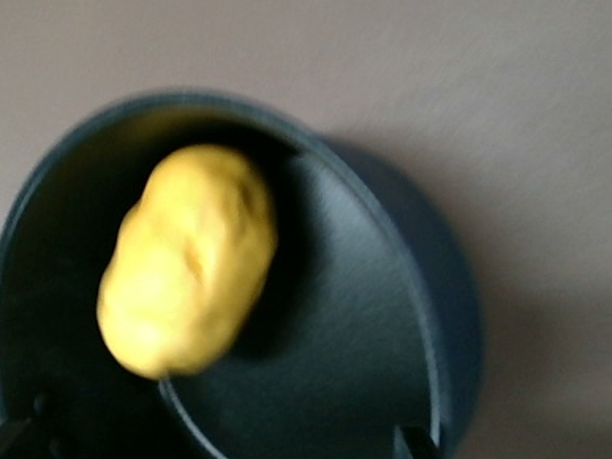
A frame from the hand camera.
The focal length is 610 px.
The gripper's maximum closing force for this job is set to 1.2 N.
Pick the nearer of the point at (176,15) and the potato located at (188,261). The potato located at (188,261).
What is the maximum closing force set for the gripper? The maximum closing force is set to 1.2 N.
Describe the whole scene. A dark, round pot-like container sits on a plain greyish surface, with a lumpy yellow potato-like object inside it. The view is from above and a bit blurry, and a shadow falls on the surface to the right of the container.
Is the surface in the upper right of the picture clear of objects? Yes, the surface there is clear.
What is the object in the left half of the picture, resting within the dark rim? It is a lumpy yellow object that looks like a potato.
